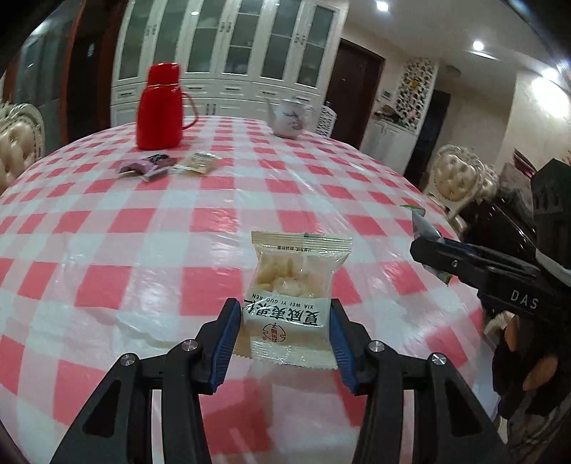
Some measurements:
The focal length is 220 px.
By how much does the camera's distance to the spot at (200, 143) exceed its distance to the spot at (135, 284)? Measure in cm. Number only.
35.8
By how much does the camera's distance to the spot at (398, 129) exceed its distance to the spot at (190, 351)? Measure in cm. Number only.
252.5
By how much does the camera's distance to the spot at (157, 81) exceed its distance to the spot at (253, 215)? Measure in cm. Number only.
6.8
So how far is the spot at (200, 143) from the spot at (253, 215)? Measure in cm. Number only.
38.3
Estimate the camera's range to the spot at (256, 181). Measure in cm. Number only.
37.5
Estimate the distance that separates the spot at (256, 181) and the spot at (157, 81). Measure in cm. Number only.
38.4
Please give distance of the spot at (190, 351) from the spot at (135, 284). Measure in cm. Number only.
14.0
